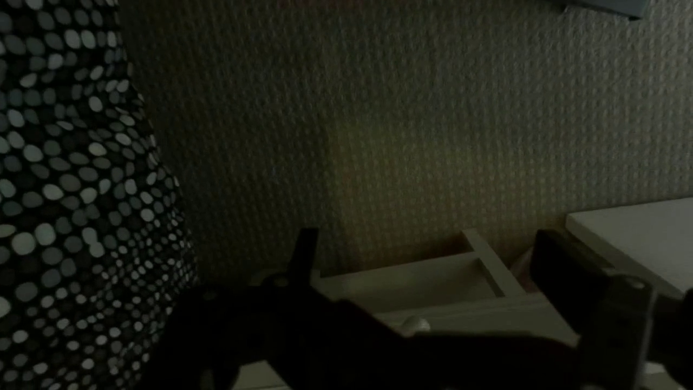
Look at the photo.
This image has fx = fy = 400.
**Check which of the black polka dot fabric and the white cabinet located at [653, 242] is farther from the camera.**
The white cabinet

